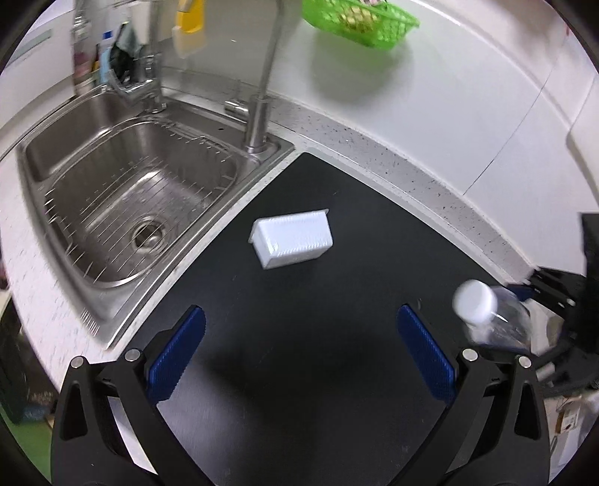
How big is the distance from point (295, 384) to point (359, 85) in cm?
41.1

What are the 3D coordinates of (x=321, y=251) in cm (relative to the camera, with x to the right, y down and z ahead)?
(2.3, 0.9, 23.9)

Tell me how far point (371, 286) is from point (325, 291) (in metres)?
0.060

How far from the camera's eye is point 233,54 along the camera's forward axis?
32.9cm

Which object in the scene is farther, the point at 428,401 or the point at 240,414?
the point at 428,401

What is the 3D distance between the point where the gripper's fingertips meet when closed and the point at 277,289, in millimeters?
101

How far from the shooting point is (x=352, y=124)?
1.162 ft

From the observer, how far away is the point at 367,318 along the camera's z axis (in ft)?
0.769

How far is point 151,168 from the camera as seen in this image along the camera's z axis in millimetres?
415

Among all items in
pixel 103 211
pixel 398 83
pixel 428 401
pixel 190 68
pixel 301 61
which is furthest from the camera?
pixel 190 68

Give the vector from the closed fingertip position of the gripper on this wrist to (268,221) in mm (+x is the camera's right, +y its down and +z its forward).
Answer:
(-29, -54, 81)

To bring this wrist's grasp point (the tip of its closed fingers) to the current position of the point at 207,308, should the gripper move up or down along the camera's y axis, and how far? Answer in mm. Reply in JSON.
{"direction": "down", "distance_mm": 28}

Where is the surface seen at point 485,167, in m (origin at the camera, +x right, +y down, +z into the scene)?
(0.314, -0.127, 0.278)

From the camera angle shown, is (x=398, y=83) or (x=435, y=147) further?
(x=435, y=147)

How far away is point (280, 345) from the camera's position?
197 millimetres

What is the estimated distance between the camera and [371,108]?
1.044 ft

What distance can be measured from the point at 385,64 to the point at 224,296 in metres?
0.383

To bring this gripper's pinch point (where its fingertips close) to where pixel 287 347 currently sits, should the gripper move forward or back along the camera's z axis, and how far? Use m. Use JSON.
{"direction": "forward", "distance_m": 0.067}

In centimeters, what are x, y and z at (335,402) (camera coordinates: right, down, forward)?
(3.4, 15.1, 17.6)

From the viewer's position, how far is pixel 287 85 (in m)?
0.348

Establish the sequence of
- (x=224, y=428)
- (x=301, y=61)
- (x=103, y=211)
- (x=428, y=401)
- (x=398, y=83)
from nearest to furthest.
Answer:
(x=224, y=428) → (x=428, y=401) → (x=398, y=83) → (x=301, y=61) → (x=103, y=211)

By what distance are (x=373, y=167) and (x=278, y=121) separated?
0.199 metres

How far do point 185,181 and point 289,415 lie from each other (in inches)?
17.29

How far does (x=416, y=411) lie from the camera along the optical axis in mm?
181

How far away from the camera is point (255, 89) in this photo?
0.370 m

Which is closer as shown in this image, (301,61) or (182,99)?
(301,61)

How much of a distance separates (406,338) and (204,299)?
0.584 feet
